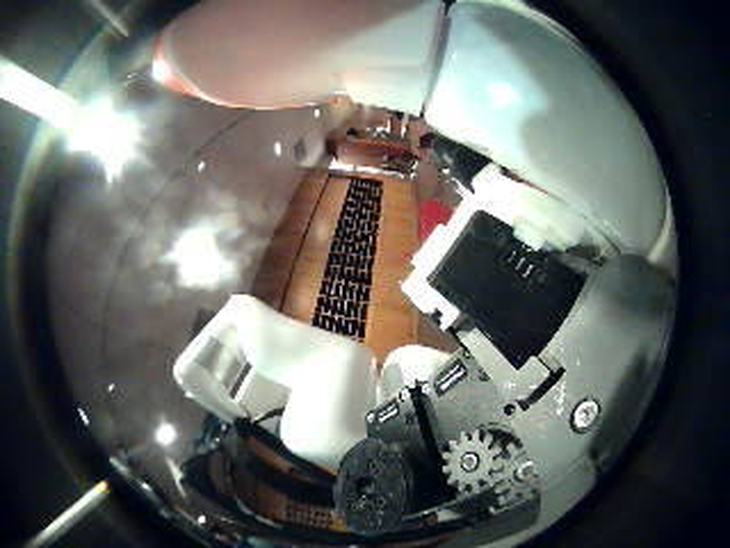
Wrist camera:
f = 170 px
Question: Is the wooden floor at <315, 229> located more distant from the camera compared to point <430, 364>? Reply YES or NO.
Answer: YES.

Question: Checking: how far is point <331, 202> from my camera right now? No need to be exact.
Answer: 3.7 m.

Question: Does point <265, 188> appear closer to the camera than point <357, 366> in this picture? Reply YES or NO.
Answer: NO.

